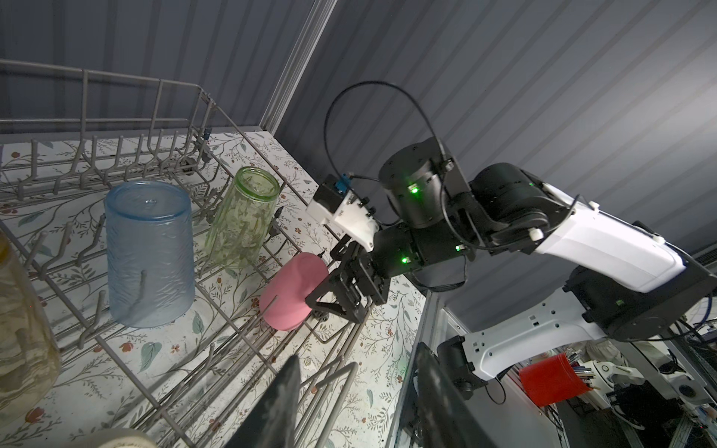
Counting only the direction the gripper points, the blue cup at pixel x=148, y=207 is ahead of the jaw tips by 16 centimeters.
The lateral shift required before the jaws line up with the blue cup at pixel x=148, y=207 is 20 centimeters to the left.
